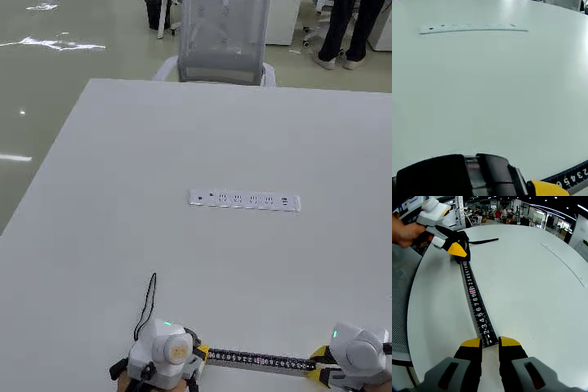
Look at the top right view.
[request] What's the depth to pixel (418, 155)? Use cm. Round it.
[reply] About 15 cm from the camera.
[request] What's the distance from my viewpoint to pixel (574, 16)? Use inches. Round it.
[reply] I'd say 36 in.
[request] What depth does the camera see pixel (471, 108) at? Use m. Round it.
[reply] It's roughly 0.21 m from the lens.
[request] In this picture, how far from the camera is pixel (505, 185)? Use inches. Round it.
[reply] 3 in, roughly.
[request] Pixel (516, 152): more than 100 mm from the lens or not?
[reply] yep
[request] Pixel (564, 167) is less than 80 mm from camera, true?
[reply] nope
